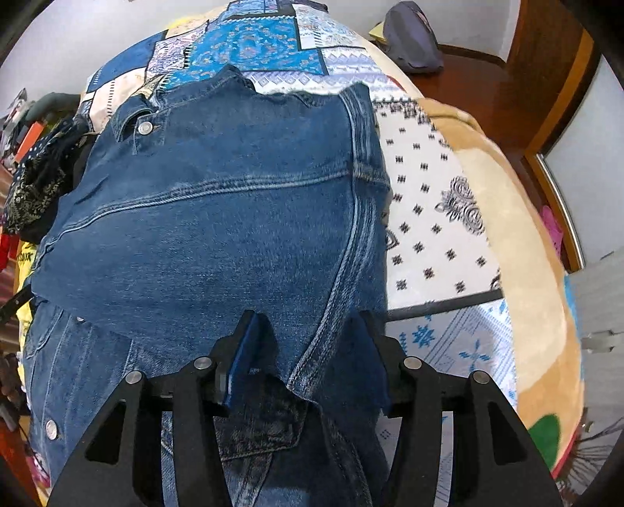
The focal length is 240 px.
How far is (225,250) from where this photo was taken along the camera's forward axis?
0.438ft

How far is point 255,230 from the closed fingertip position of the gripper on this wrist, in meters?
0.061

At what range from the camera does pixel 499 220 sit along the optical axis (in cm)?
12.5

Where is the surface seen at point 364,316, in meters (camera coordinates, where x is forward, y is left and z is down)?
(0.104, -0.027, 0.026)

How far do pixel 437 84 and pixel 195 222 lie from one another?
51.90 inches

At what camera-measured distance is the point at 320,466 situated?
8.4 centimetres

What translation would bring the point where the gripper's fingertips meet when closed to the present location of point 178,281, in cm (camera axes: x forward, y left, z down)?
(0.0, 7.6, -2.3)

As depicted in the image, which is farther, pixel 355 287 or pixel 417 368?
pixel 355 287

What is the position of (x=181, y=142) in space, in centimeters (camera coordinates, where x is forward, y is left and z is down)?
(19.1, 11.7, -11.3)

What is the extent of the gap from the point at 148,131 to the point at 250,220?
0.640 ft

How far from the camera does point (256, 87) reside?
0.244 m

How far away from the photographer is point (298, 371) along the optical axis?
0.327 ft

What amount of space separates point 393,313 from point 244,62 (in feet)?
1.441

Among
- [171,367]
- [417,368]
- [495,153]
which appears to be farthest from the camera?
[495,153]

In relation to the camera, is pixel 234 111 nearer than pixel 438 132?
No

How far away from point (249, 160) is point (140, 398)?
0.162 metres

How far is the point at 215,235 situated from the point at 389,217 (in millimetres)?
109

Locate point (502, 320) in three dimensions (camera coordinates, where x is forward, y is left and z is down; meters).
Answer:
(0.105, -0.120, 0.037)

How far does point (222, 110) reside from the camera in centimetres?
19.8

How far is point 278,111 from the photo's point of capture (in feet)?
0.620

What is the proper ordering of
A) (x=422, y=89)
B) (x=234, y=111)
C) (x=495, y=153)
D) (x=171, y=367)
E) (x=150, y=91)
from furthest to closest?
(x=422, y=89) → (x=150, y=91) → (x=234, y=111) → (x=495, y=153) → (x=171, y=367)

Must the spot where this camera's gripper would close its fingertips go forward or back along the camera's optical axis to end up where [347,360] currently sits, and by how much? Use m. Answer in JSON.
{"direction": "back", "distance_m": 0.024}

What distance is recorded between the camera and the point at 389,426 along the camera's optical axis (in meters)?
0.100

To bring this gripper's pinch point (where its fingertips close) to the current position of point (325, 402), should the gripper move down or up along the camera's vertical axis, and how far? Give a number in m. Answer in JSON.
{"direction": "down", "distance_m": 0.029}

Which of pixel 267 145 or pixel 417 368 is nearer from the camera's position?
pixel 417 368

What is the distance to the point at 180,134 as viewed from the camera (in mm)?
195
